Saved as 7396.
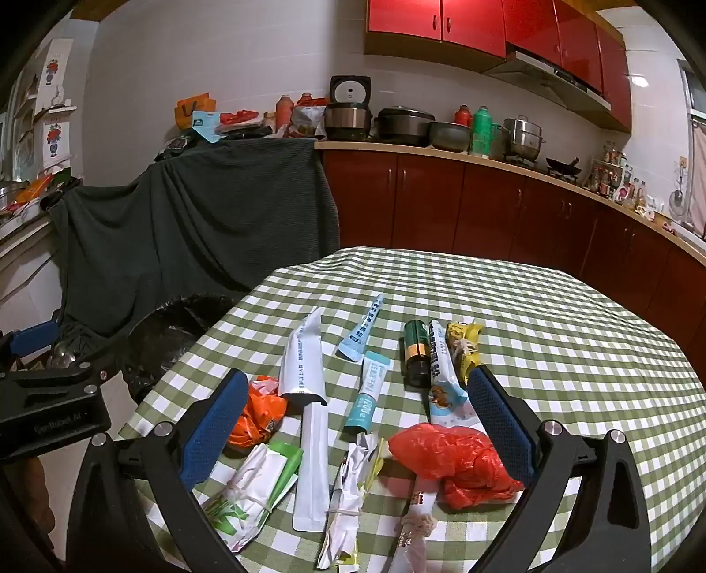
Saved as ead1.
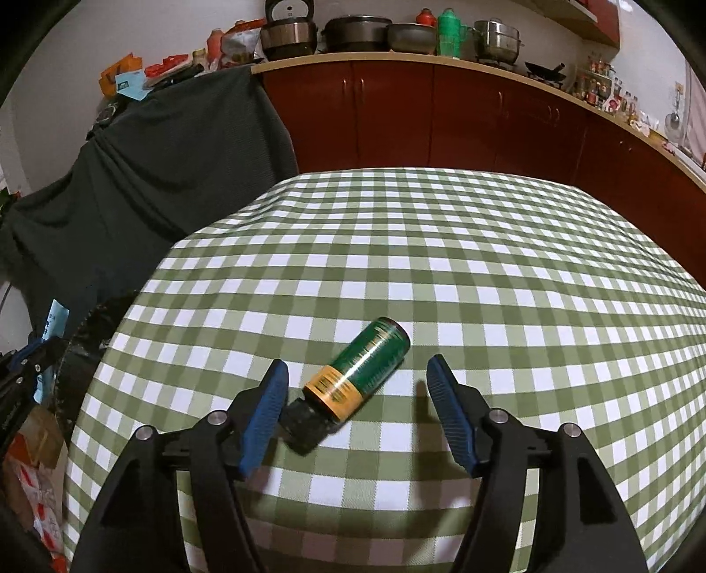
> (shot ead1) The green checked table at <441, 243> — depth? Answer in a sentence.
It's about 7.9 inches away.
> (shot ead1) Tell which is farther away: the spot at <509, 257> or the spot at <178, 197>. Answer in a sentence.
That would be the spot at <178, 197>.
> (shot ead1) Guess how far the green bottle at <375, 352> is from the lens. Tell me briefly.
Close to 4.6 inches.
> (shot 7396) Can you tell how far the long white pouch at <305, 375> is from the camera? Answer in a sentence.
That's 7.5 inches.
